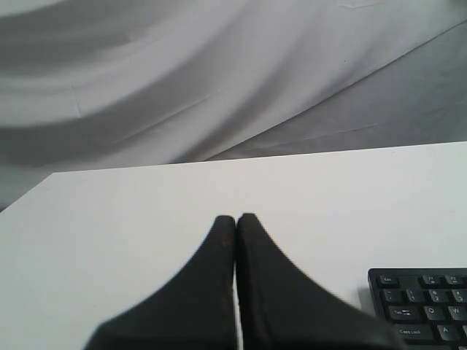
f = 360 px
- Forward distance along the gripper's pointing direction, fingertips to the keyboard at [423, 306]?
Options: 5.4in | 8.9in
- 5.4in
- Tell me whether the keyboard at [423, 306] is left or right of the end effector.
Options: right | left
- right
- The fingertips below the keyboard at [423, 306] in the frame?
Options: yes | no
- no
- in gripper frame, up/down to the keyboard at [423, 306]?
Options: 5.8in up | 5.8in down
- 5.8in down
